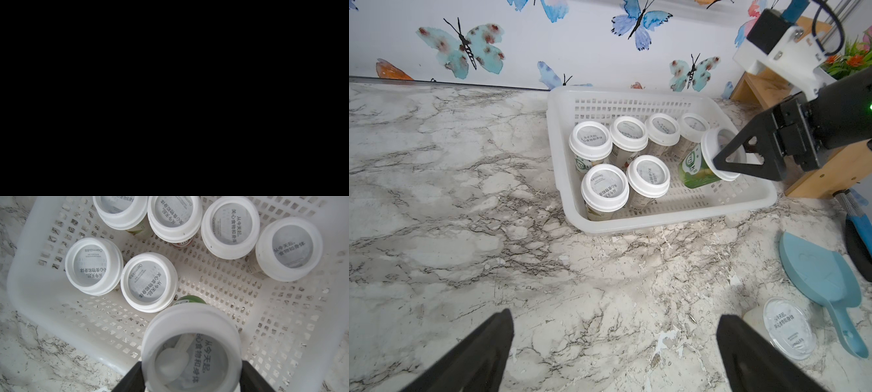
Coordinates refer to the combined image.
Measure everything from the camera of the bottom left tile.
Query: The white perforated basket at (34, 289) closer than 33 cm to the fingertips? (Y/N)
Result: Y
